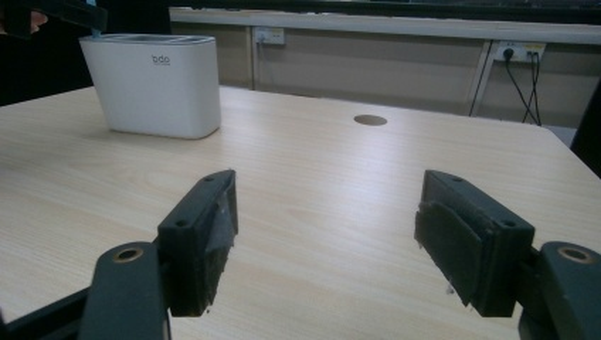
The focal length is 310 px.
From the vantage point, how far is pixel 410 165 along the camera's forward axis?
338 mm

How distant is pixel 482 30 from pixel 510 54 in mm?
166

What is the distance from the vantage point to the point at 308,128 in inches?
16.82

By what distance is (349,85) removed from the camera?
5.414 feet

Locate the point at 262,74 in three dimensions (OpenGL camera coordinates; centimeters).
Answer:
(-21.4, 55.2, -178.1)

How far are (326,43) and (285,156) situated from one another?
1.386m

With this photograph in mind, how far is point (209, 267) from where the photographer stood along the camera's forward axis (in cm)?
7.4

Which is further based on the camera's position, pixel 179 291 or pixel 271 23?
pixel 271 23

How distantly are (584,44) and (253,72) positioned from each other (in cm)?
150.8

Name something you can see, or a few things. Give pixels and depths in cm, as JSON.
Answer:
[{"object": "holder", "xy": [152, 85], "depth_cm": 35.2}]

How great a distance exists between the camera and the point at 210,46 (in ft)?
1.167

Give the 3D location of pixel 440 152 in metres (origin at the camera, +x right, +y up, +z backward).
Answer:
(0.168, 0.021, -0.369)

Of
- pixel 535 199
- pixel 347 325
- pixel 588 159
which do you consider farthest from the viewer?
pixel 588 159

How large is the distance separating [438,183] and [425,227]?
15mm

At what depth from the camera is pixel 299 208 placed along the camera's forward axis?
0.261m

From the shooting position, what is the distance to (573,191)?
297mm

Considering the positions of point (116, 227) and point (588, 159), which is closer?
point (116, 227)

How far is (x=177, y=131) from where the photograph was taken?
379 millimetres
